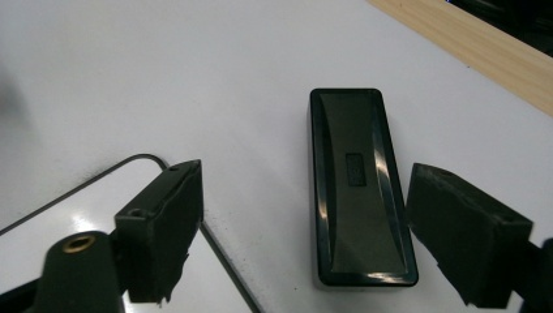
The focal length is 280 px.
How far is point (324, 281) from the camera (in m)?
0.138
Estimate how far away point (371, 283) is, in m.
0.136
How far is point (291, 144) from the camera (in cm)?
20.5
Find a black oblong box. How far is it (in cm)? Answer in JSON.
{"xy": [365, 256], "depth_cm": 14.1}
